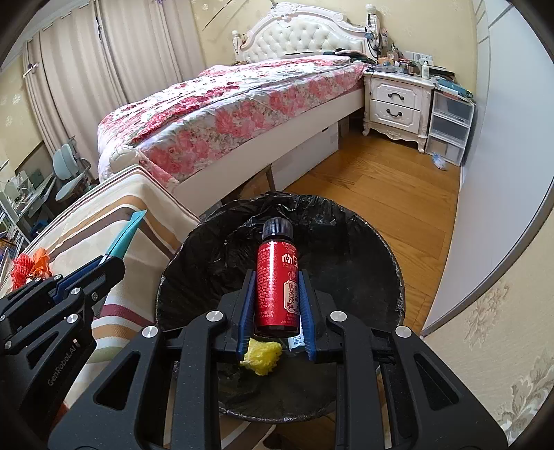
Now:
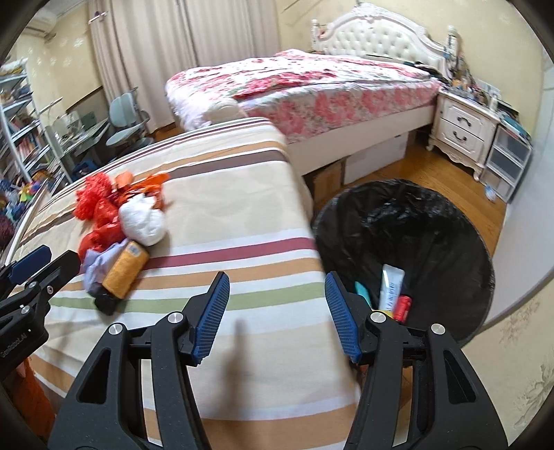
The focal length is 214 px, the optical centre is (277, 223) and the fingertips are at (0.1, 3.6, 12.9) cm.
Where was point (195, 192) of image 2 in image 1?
[68, 266]
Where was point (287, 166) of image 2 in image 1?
[126, 225]
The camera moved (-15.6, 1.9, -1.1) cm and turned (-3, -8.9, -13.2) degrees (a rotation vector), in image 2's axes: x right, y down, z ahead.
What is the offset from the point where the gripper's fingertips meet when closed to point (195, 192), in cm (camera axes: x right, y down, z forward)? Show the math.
Match in image 1: (68, 266)
Lens distortion: too large to triangulate
Depth ≈ 22.3 cm
Right of the camera ≈ -9.1 cm
Down from the camera ≈ -3.4 cm
Offset = (right, down, depth) - fingertips = (-9.1, -3.4, 22.3) - (0.1, 3.6, 12.9) = (-9.2, -7.0, 9.4) cm
Would closing now pinch that exact spot? no
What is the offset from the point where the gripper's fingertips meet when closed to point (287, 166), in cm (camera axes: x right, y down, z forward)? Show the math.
Match in image 1: (126, 225)
Lens distortion: too large to triangulate
Depth ≈ 24.8 cm
Right of the camera ≈ 1.2 cm
Down from the camera ≈ -6.8 cm
Offset = (right, down, depth) - fingertips = (1.2, -6.8, 24.8) - (0.1, 3.6, 12.9) = (1.1, -10.4, 11.9) cm
Would closing now pinch that exact spot? no
